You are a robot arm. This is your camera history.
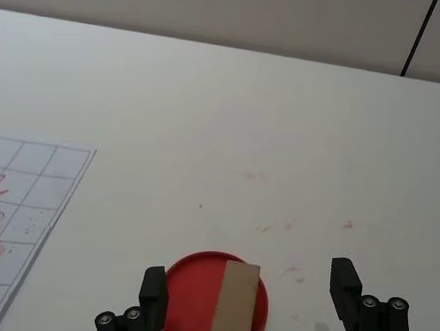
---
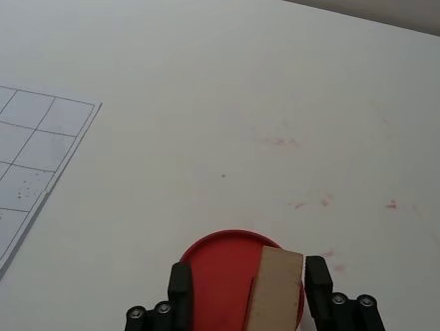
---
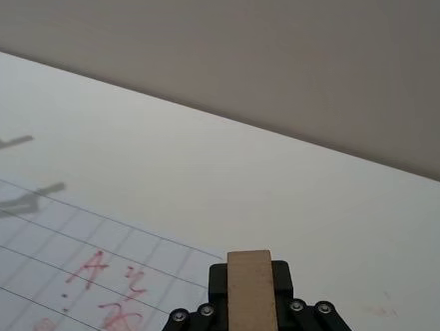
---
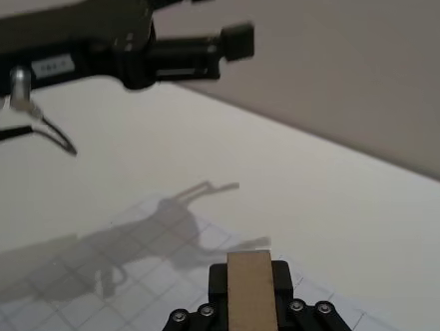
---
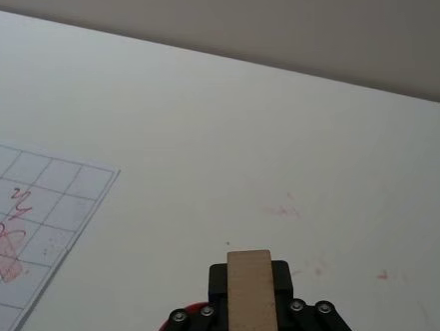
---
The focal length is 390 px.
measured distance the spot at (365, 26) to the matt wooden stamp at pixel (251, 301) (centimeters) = 32.0
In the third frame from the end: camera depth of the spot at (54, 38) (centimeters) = 49.6
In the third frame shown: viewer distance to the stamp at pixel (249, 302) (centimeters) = 14.2
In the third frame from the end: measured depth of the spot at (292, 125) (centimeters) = 44.2
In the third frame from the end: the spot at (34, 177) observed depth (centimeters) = 35.3
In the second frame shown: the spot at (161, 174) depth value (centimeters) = 23.0
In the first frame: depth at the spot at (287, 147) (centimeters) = 32.5
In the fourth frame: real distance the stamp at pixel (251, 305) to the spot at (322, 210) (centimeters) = 23.7
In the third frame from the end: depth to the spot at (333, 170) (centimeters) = 39.4
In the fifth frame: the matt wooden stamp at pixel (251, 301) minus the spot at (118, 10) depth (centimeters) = -29.0
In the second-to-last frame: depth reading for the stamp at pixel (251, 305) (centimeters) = 14.1
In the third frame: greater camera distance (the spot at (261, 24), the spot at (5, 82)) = spot at (5, 82)
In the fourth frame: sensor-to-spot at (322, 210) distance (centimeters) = 36.3
